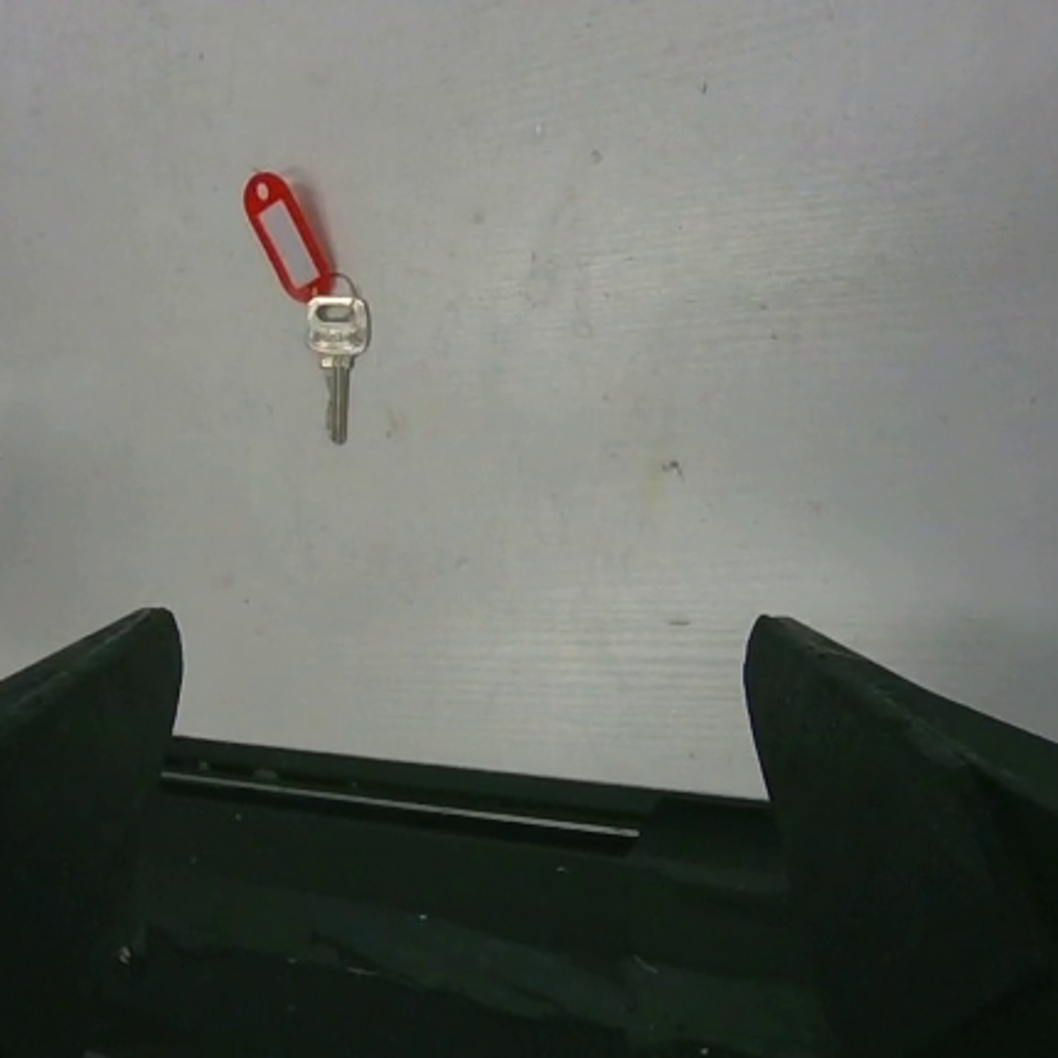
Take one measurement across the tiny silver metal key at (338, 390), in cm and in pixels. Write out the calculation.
Physical span ≈ 5.4 cm
Edge pixels: (338, 296), (338, 444)
Span in the image = 444 - 296 = 148 px
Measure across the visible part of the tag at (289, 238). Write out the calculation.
Physical span ≈ 4.9 cm
Edge pixels: (257, 174), (316, 293)
Span in the image = sqrt((316 - 257)^2 + (293 - 174)^2) = 133 px
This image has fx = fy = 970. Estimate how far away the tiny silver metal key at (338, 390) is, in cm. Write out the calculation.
Distance = focal length * physical span / span in the image = 970 * 5.4 / 148 = 35.4 cm
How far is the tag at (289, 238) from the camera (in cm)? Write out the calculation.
Distance = focal length * physical span / span in the image = 970 * 4.9 / 133 = 35.7 cm
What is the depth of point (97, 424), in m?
0.41
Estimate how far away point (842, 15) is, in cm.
27.2
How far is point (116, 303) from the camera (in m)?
0.40
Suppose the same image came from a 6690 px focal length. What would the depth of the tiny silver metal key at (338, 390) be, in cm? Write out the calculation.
Distance = focal length * physical span / span in the image = 6690 * 5.4 / 148 = 244.1 cm
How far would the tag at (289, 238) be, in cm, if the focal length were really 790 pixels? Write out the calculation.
Distance = focal length * physical span / span in the image = 790 * 4.9 / 133 = 29.1 cm
